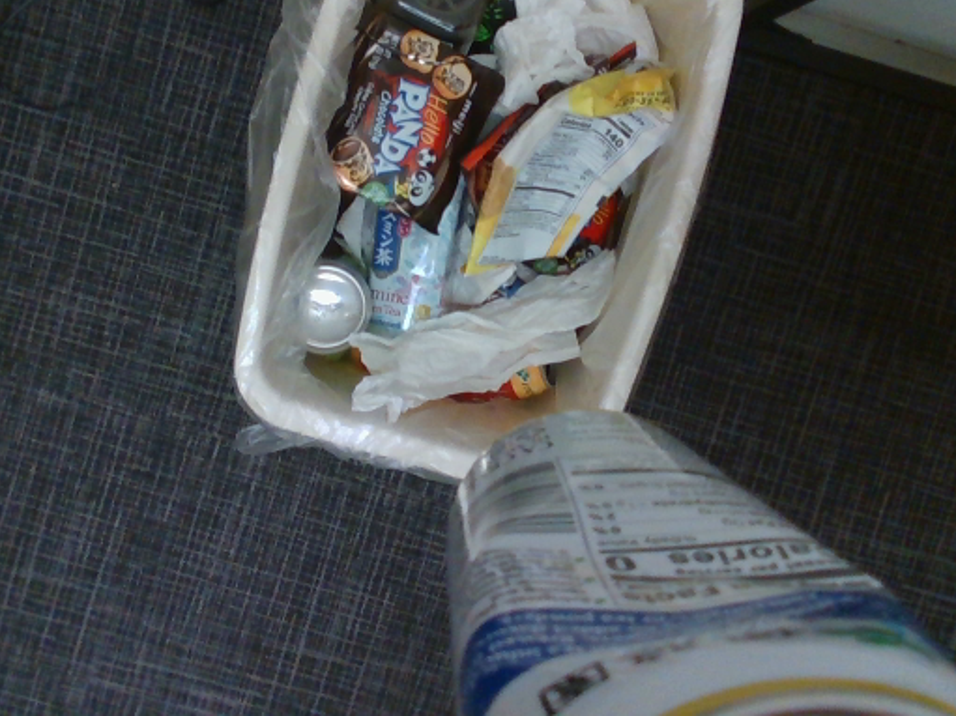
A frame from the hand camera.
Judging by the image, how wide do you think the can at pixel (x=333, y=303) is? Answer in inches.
1.6 in
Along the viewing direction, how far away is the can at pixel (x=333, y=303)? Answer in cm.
66.7 cm
